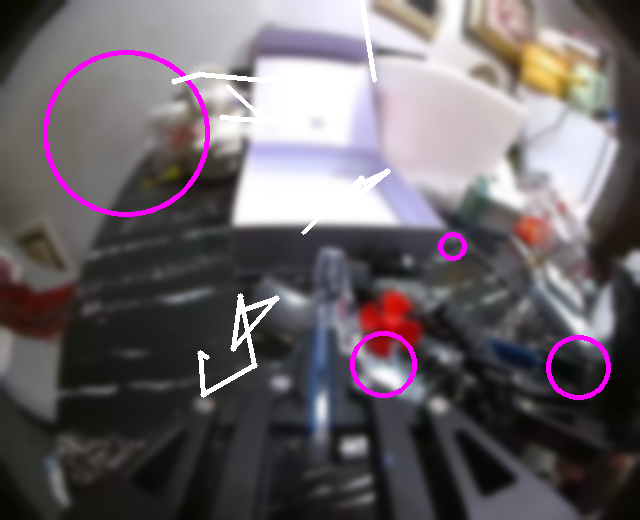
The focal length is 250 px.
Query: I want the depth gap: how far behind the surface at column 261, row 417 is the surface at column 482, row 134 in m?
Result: 0.215 meters
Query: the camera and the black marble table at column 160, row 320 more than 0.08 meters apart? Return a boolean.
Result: True
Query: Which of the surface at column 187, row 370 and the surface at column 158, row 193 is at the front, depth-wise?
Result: The surface at column 187, row 370
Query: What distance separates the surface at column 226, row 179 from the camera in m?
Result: 0.373 meters
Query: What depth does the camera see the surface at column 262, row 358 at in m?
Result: 0.181 meters
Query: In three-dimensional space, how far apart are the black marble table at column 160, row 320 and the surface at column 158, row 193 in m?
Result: 0.258 meters
